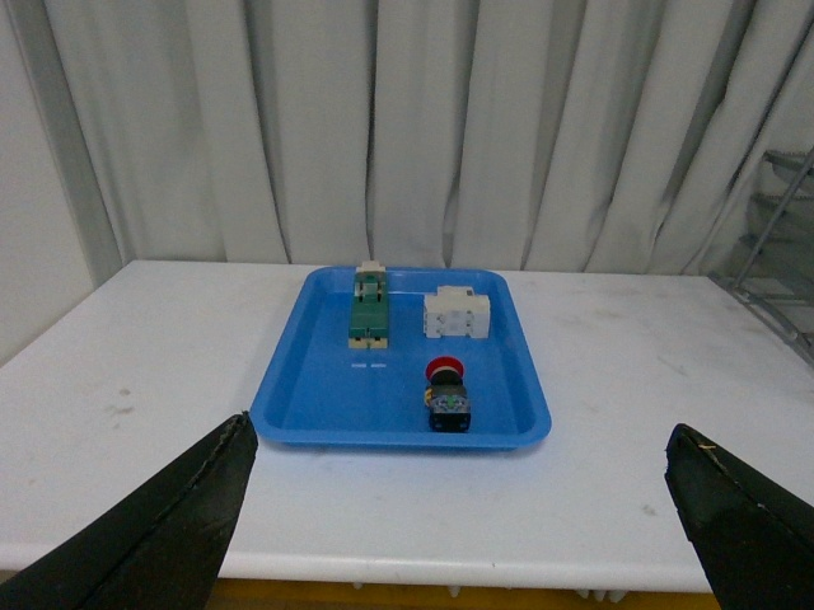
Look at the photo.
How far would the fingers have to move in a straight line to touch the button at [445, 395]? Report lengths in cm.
Approximately 36.0 centimetres.
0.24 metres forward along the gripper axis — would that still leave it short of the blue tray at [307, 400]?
Yes.
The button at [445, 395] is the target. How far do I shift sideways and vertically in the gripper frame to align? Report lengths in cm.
Right by 2.7 centimetres, then down by 22.4 centimetres.
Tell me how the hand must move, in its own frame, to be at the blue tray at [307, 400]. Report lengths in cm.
Left by 10.7 centimetres, then down by 26.0 centimetres, then forward by 31.7 centimetres.
